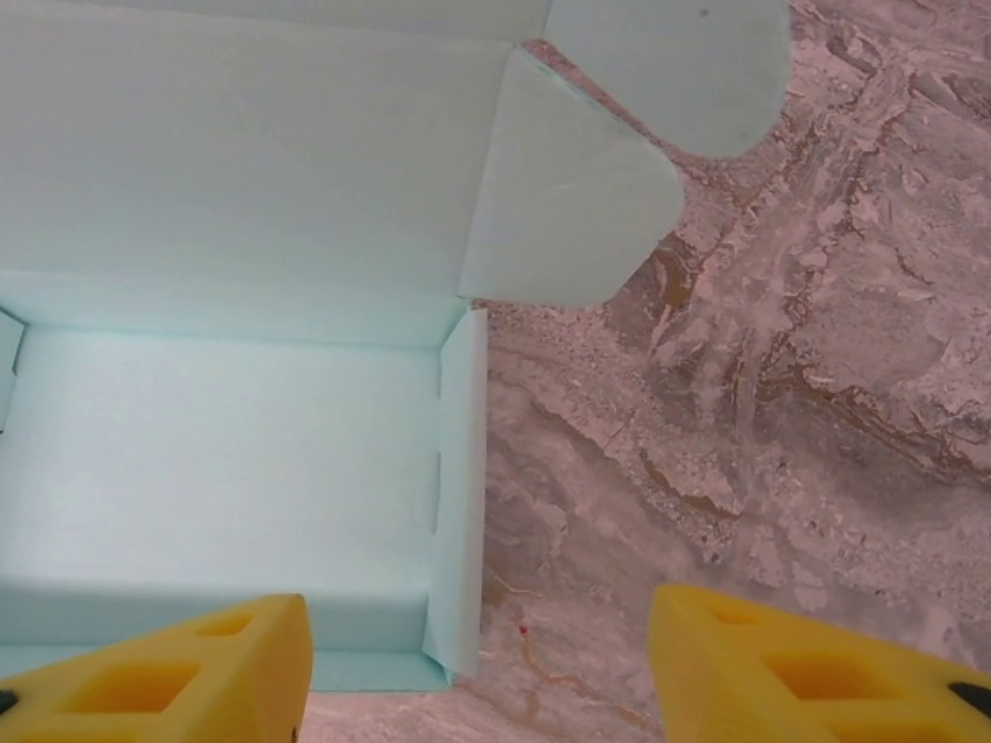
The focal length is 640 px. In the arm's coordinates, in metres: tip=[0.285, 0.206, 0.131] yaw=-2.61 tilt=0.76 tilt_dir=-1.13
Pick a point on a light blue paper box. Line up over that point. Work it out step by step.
Light blue paper box: at (227, 129)
Where the gripper would land: (453, 607)
Offset right in the image ≈ -0.043 m
Offset up in the image ≈ 0.080 m
Image right, in the arm's axes = (cos(yaw), sin(yaw)) = (cos(-2.61), sin(-2.61)) = (-0.862, -0.507)
Image up, in the arm's axes = (-sin(yaw), cos(yaw)) = (0.507, -0.862)
Move = offset right × image right + offset up × image up = -0.043 × (-0.862, -0.507) + 0.080 × (0.507, -0.862) = (0.078, -0.047) m
Goal = tip + move = (0.285, 0.206) + (0.078, -0.047) = (0.363, 0.159) m
Distance to move = √(0.078² + (-0.047)²) = 0.091 m
Lined up already (within 0.02 m)? 0.091 ≥ 0.02, so no
